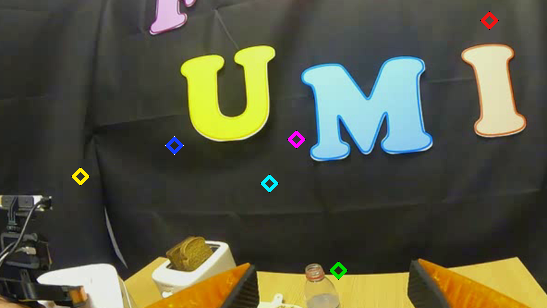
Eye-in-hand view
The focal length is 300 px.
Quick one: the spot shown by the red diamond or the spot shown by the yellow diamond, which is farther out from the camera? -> The spot shown by the yellow diamond.
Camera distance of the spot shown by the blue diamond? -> 95.6cm.
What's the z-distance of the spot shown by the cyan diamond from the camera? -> 88.5cm.
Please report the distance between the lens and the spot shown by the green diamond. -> 84.1cm.
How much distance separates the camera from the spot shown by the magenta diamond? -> 85.0cm.
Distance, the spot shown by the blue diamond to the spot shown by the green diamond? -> 69.4cm.
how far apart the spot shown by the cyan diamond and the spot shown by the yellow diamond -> 71.9cm.
